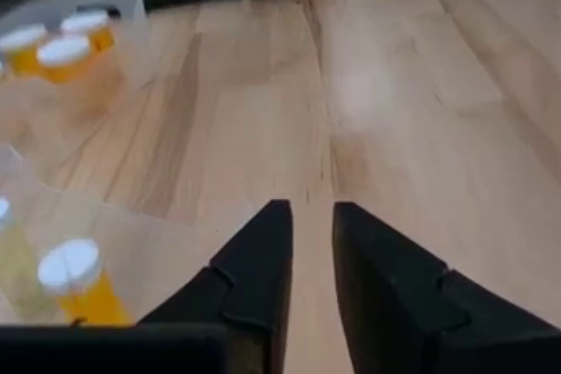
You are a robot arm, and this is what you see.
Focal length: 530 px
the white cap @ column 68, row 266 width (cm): 2.7
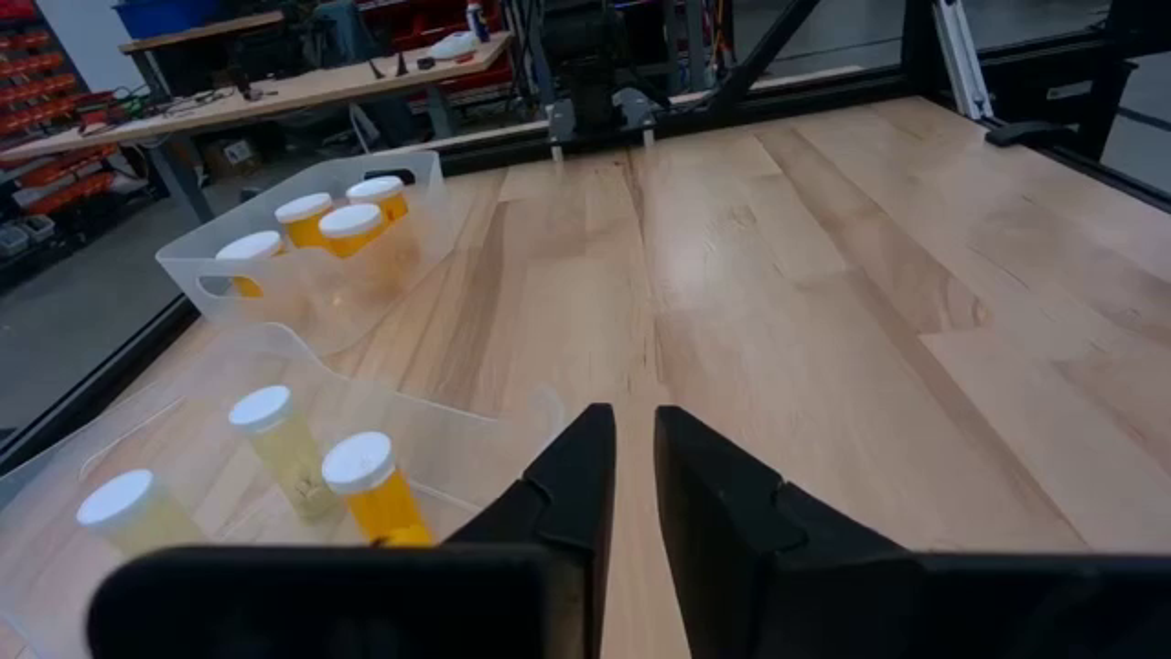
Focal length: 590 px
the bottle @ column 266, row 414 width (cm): 2.3
